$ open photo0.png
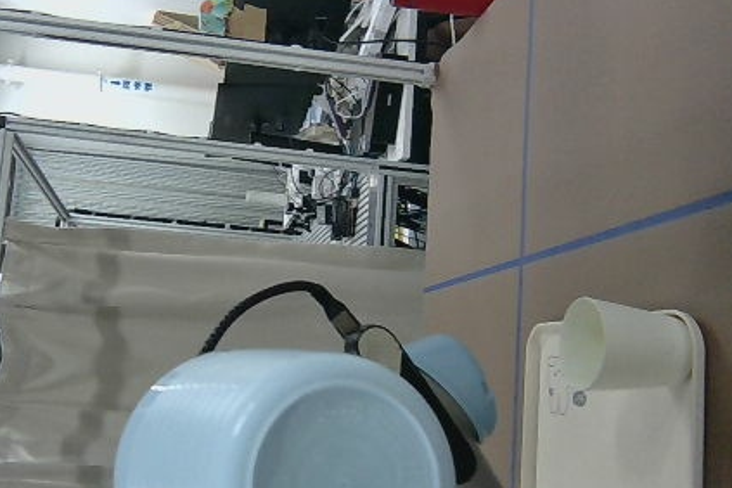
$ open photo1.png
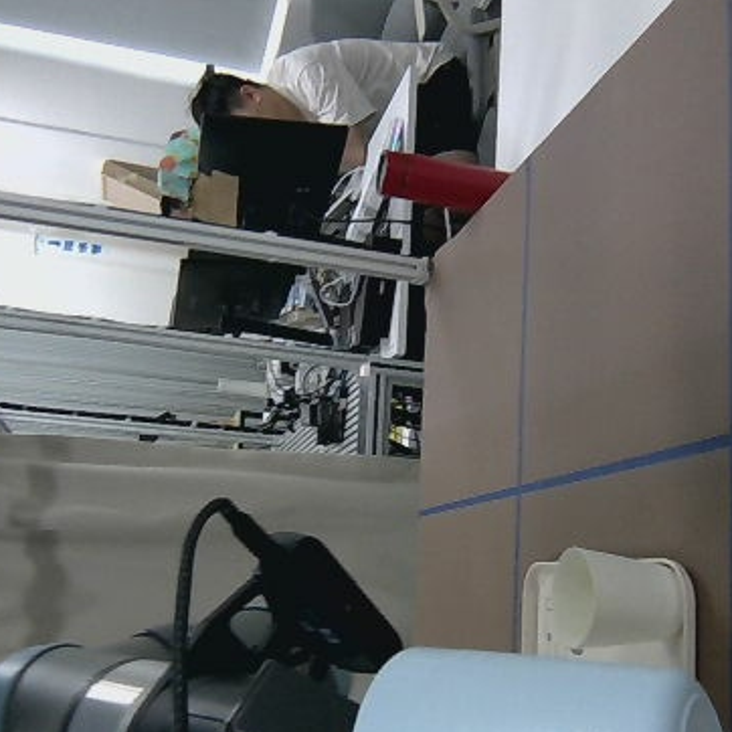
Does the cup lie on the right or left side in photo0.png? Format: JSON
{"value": "right"}

